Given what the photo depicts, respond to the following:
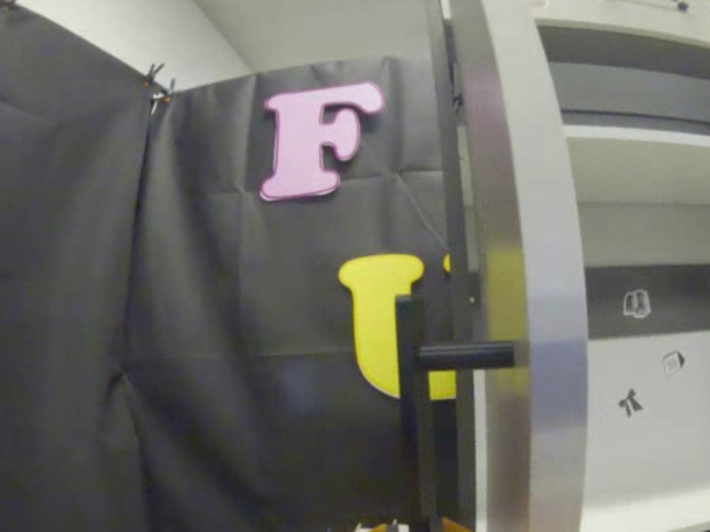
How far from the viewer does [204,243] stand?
0.601 m

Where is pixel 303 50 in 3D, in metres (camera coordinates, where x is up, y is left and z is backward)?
(0.764, 0.180, -1.199)

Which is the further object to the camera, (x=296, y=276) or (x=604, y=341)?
(x=296, y=276)

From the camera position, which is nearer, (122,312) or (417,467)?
(417,467)

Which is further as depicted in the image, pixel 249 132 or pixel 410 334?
pixel 249 132

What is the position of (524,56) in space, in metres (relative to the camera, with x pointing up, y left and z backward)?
(0.067, -0.044, -0.100)

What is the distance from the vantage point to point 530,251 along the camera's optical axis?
0.094m

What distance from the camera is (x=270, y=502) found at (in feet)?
1.772

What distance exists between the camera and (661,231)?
0.357 metres

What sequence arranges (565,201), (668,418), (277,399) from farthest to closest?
(277,399) → (668,418) → (565,201)

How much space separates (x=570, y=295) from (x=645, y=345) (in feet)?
1.171

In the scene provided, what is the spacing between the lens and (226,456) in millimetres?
556

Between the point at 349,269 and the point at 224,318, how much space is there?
19.2cm

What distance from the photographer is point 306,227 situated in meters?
0.580

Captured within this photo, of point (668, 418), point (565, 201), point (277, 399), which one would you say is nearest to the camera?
point (565, 201)

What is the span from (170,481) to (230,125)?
0.633m

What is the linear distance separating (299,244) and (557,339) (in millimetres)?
506

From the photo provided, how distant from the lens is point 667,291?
349 millimetres

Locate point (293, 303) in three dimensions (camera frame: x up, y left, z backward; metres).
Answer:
(-0.055, 0.081, -0.569)

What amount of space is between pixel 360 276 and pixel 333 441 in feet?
0.834

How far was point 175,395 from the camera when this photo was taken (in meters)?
0.579

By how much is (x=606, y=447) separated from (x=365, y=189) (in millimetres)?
458

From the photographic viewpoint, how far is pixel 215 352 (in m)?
0.576
